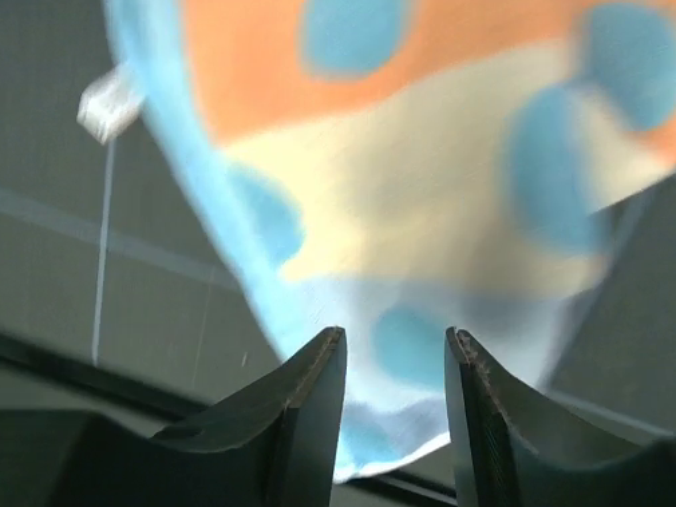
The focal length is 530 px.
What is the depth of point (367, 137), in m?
0.19
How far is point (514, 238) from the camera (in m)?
0.21
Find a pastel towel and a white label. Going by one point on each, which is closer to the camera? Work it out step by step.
Pastel towel: at (398, 139), depth ≈ 19.4 cm
White label: at (110, 103), depth ≈ 21.4 cm
Depths: 19.4 < 21.4
Closer: pastel towel
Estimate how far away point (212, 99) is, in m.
0.19
